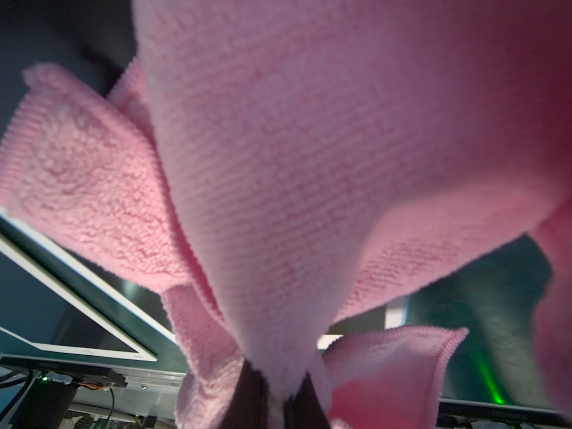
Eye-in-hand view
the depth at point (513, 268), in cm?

It's about 12.7 centimetres away.

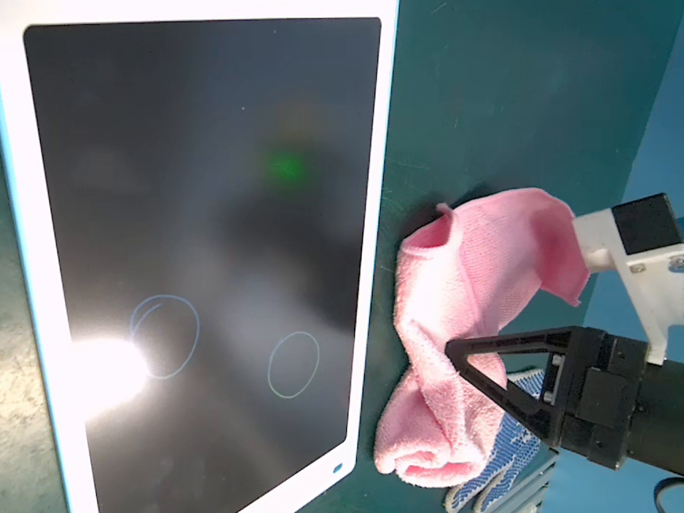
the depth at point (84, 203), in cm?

It's about 15.0 centimetres away.

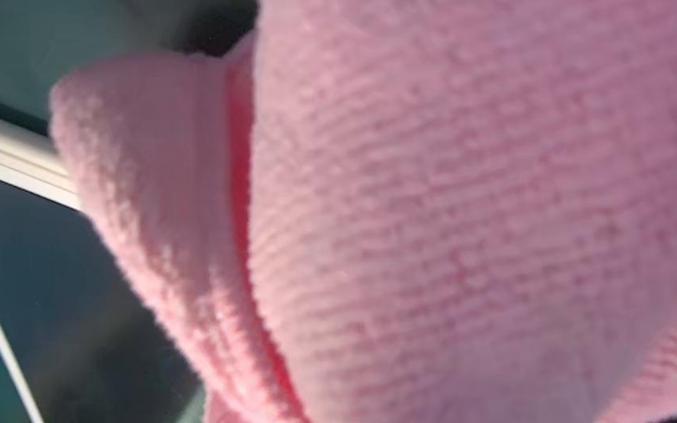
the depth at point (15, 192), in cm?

It's about 18.8 centimetres away.

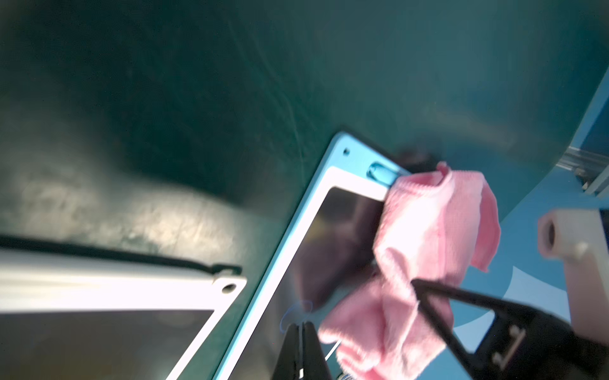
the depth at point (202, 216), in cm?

It's about 9.3 centimetres away.

